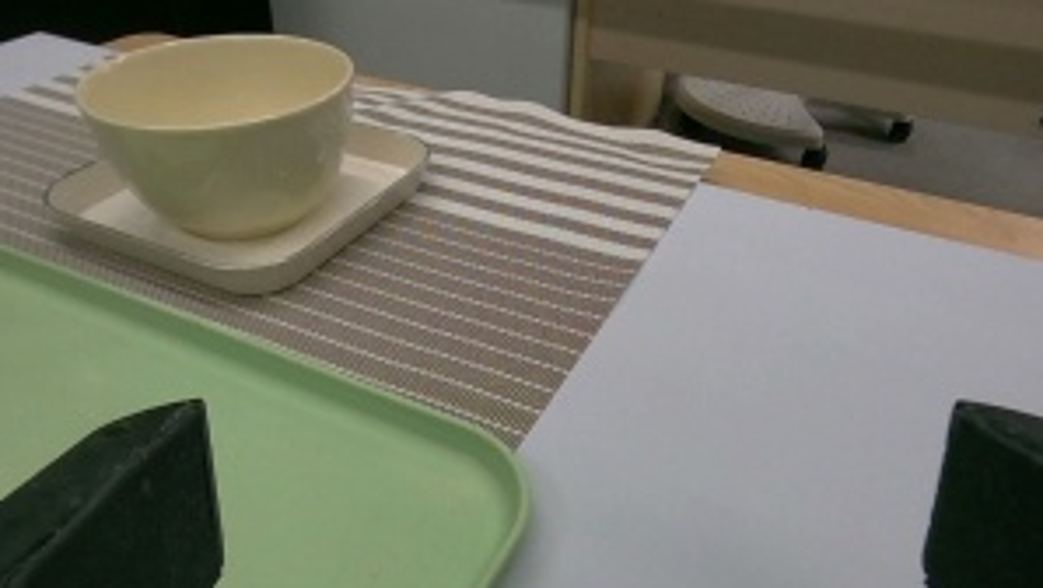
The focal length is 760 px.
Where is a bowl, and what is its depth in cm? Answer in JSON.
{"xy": [264, 127], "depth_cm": 30.3}
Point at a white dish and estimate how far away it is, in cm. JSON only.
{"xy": [250, 267], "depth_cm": 31.5}
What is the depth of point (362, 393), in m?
0.26
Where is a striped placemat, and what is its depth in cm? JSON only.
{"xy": [456, 309], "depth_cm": 32.1}
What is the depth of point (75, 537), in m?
0.07
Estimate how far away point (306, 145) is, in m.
0.32
